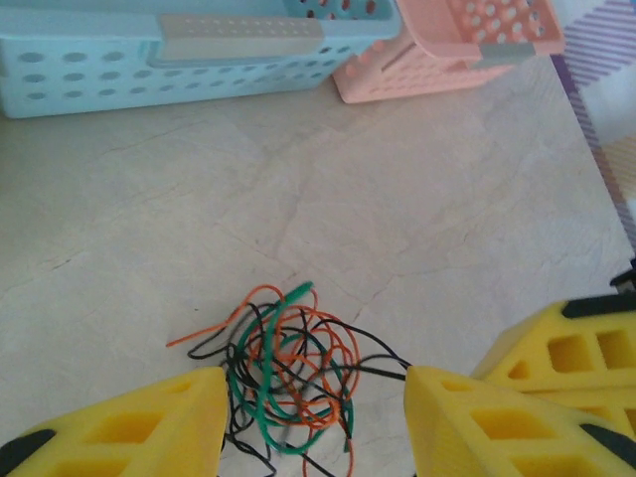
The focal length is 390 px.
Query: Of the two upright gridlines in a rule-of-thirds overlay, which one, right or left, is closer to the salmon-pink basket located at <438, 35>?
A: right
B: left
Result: A: right
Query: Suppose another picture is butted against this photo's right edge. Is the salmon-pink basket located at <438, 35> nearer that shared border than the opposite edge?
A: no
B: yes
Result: B: yes
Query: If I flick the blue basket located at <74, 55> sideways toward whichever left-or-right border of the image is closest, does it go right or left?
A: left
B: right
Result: A: left
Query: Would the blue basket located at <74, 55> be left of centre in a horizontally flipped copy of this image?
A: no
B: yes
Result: A: no
